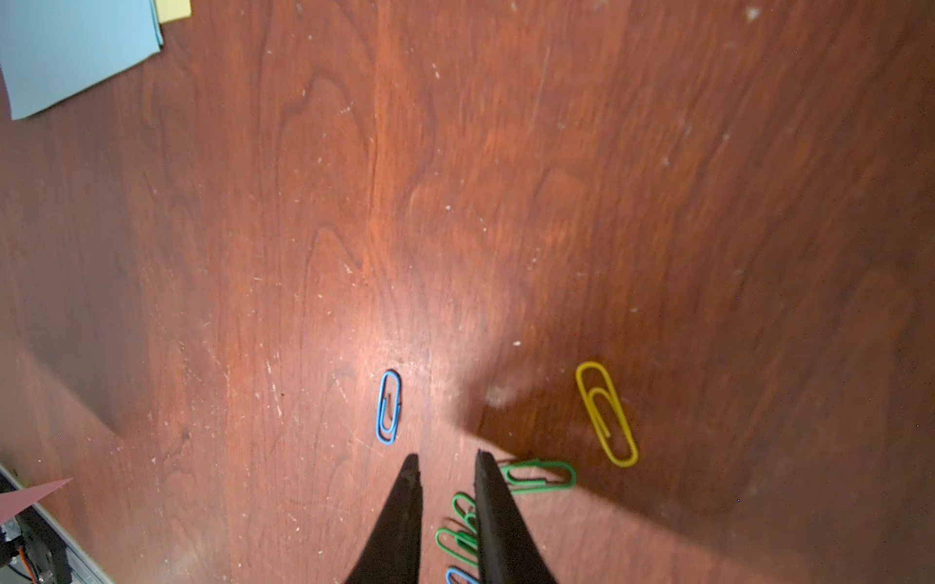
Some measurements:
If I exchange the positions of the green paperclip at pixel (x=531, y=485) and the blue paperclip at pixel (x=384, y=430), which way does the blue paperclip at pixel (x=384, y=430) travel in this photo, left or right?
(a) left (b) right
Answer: b
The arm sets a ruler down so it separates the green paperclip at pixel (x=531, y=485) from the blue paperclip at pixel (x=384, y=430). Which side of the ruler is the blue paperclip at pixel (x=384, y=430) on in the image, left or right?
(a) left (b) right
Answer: a
